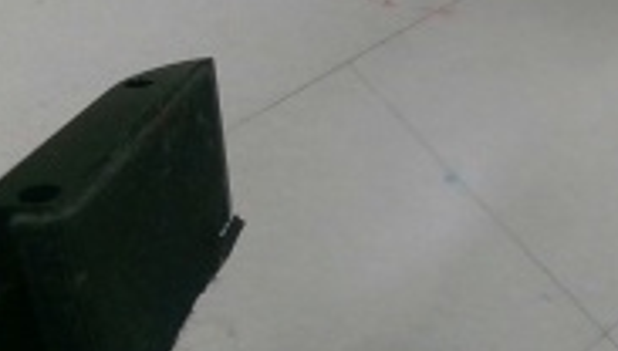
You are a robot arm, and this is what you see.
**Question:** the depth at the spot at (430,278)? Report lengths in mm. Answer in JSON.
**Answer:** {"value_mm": 159}

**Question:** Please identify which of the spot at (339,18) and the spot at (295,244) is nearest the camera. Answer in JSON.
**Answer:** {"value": "spot at (295,244)"}

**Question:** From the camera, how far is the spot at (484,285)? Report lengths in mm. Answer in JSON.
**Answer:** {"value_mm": 158}

